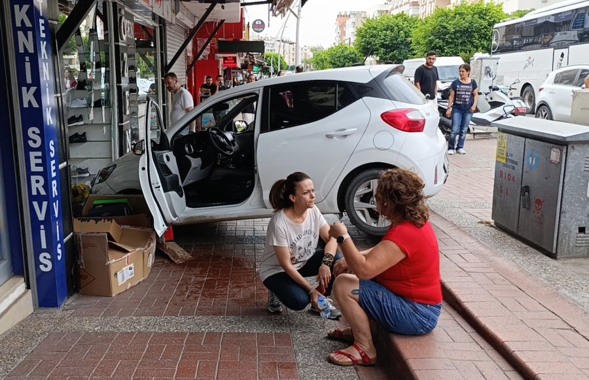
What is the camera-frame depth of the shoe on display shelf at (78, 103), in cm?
843.0
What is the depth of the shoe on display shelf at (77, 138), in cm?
858.6
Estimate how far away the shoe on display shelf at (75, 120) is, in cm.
850.8
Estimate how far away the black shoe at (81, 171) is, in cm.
855.1
